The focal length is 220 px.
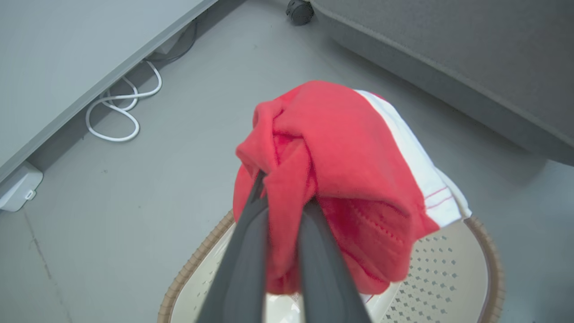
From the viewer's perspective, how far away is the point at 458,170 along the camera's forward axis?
362 mm

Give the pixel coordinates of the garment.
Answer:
(340, 147)

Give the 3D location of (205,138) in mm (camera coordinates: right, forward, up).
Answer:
(-163, 438, 33)

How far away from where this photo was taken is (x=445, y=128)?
1.289ft

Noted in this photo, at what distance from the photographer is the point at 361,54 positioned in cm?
41.9

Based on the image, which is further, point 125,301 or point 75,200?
point 75,200

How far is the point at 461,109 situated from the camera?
35.7cm

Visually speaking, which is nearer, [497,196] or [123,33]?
[497,196]

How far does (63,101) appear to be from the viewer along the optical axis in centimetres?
38.9

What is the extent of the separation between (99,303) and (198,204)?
0.724 feet

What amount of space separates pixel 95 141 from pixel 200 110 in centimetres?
23.6

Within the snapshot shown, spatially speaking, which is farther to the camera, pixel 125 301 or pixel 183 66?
pixel 183 66

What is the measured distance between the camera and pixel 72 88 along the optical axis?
1.276 ft

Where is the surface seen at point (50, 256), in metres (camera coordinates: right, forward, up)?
(-0.433, 0.372, -0.186)

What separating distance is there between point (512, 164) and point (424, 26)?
280mm

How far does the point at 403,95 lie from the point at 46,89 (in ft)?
2.149

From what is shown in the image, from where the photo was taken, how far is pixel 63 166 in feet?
1.446

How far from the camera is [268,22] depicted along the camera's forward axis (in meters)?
0.549
